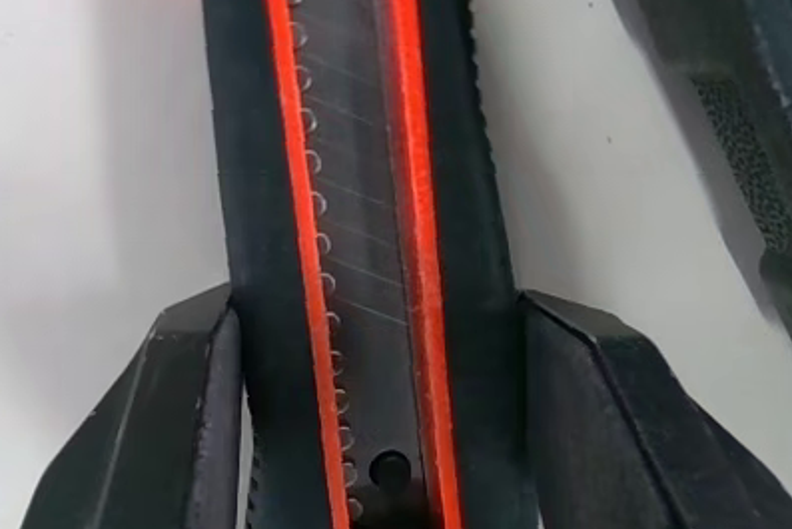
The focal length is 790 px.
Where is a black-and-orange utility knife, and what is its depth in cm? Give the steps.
Pixel: (390, 514)
Edge pixels: (230, 265), (505, 247)
Size in the image = √((505 − 230)² + (265 − 247)²) = 276 px
True size ≈ 3.2 cm
Distance = focal length × true size / size in the image = 790 × 3.2 / 276 = 9.2 cm
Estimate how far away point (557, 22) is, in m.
0.095
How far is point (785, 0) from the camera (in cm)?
6.9
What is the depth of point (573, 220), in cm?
9.9
